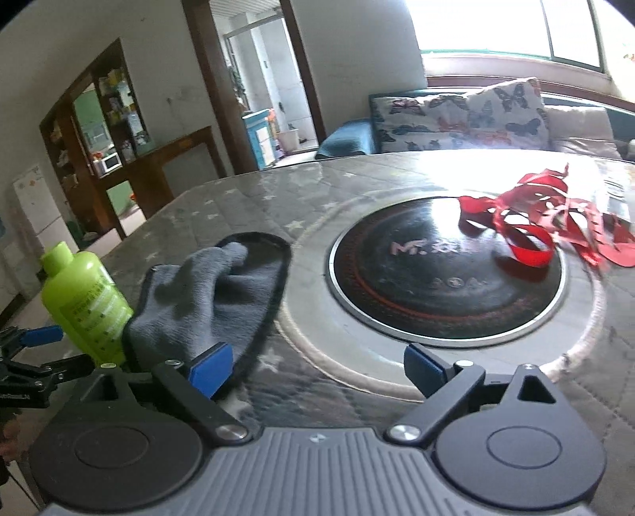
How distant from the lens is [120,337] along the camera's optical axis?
0.639 ft

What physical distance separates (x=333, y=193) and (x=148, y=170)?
5.595 ft

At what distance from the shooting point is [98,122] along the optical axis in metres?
2.437

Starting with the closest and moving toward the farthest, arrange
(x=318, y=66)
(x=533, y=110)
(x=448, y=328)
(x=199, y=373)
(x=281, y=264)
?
(x=199, y=373) → (x=448, y=328) → (x=281, y=264) → (x=533, y=110) → (x=318, y=66)

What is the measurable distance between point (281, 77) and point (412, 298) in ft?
14.521

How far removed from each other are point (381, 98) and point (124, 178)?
1779 millimetres

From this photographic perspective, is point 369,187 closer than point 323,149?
Yes

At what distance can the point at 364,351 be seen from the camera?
0.179m

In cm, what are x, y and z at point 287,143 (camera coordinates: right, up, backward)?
(-42.7, 177.2, -365.0)

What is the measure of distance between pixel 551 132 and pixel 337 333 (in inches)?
73.77

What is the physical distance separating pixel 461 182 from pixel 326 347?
295mm

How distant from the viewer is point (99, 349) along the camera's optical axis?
184 millimetres

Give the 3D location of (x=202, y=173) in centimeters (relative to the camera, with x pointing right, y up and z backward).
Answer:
(-100.3, 88.7, -229.5)

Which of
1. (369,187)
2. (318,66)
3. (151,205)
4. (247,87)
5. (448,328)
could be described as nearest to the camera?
(448,328)

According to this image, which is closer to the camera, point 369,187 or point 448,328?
point 448,328

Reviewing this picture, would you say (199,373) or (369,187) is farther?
(369,187)

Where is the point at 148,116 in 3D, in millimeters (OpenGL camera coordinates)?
(-1549, 1453, -2058)

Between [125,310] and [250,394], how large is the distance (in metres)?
0.133

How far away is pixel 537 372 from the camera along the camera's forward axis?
7.1cm

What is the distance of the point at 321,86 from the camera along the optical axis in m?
1.679

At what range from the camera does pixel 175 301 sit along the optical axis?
0.690ft

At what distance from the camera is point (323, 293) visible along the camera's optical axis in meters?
0.234

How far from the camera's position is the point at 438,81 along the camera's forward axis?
1623mm
